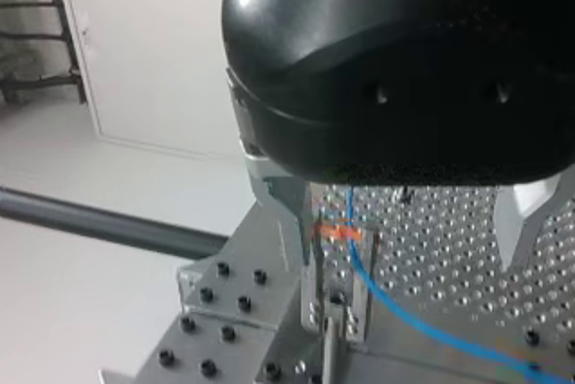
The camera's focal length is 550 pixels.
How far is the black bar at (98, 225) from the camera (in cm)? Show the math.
True size ≈ 2.9 cm
Opposite edges: (95, 239), (102, 209)
Apparent size = √((102 - 95)² + (239 - 209)²) = 31 px
Depth = focal length · true size / apparent size = 550 · 2.9 / 31 = 51.5 cm
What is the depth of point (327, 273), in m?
0.445
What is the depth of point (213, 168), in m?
1.825
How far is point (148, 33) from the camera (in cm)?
162.2
